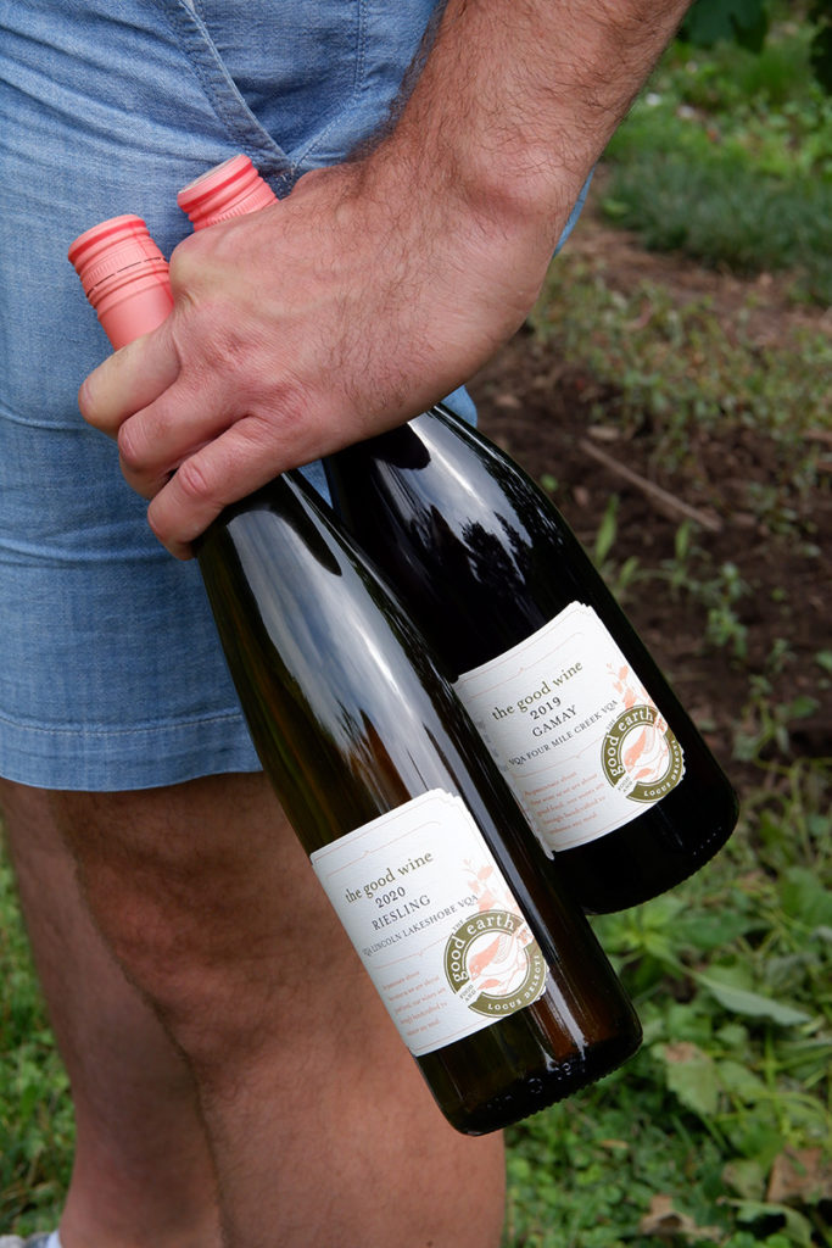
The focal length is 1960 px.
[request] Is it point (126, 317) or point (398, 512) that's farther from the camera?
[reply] Point (398, 512)
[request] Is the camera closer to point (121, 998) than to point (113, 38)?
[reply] Nope
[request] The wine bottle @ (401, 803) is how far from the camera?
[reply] ~26.8 inches
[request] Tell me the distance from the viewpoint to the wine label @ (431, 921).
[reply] ~24.2 inches
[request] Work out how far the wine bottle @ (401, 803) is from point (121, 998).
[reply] ~7.0 inches
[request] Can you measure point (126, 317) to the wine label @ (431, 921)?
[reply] ~8.5 inches
